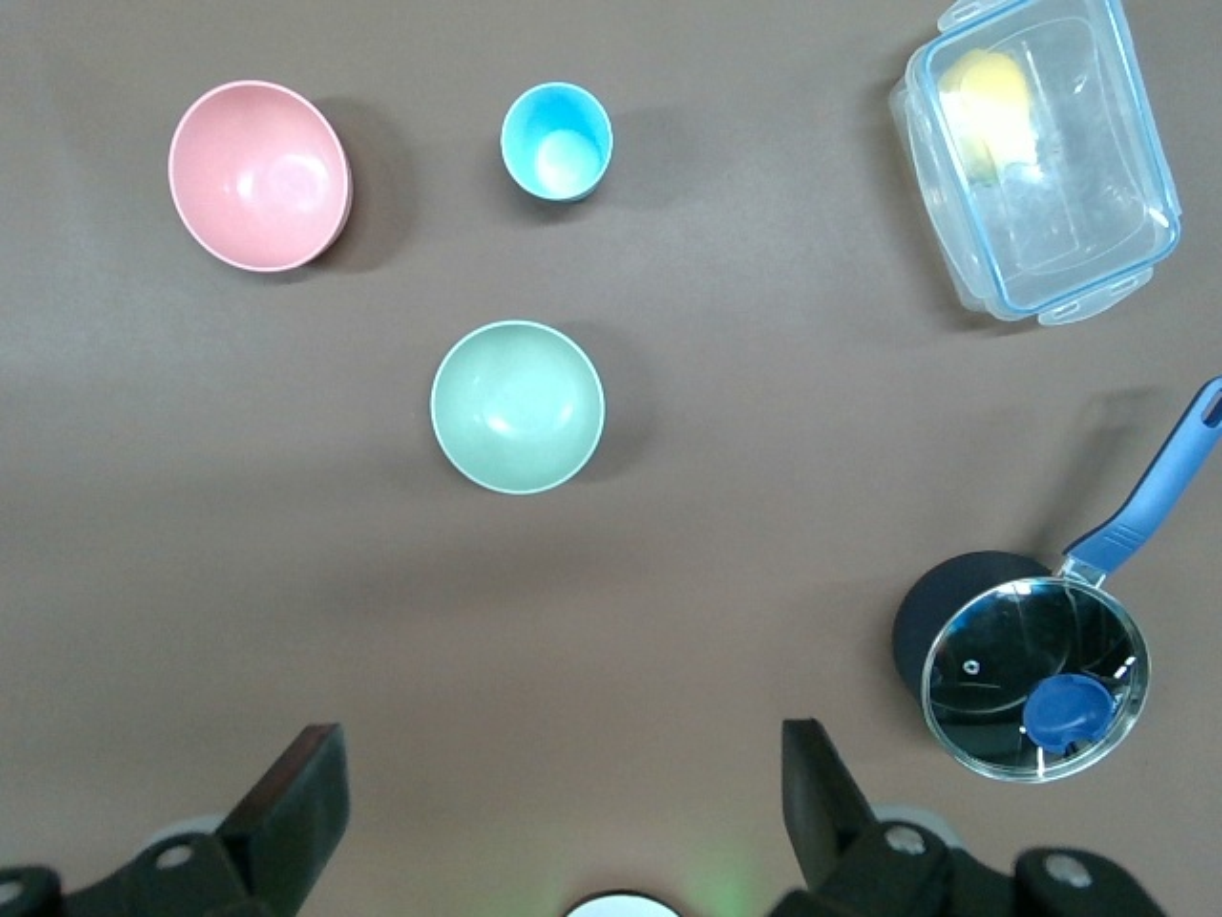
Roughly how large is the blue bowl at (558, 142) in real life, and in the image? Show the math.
True size ~ 8.5 cm
Edges: (556, 83), (556, 199)
Apparent size = 199 - 83 = 116 px
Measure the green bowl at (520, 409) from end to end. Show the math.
True size ~ 13.7 cm
Edges: (430, 407), (604, 407)
Apparent size = 604 - 430 = 174 px
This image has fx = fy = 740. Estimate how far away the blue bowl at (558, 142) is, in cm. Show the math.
Distance from the camera = focal length * true size / apparent size = 740 * 8.5 / 116 = 54.2 cm
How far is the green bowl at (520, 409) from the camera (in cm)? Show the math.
Distance from the camera = focal length * true size / apparent size = 740 * 13.7 / 174 = 58.3 cm
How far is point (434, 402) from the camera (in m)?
0.582
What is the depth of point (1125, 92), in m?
0.508
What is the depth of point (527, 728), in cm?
67.8
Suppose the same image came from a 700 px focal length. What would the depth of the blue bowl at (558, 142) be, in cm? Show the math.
Distance from the camera = focal length * true size / apparent size = 700 * 8.5 / 116 = 51.3 cm
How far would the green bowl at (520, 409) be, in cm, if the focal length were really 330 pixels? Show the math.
Distance from the camera = focal length * true size / apparent size = 330 * 13.7 / 174 = 26.0 cm
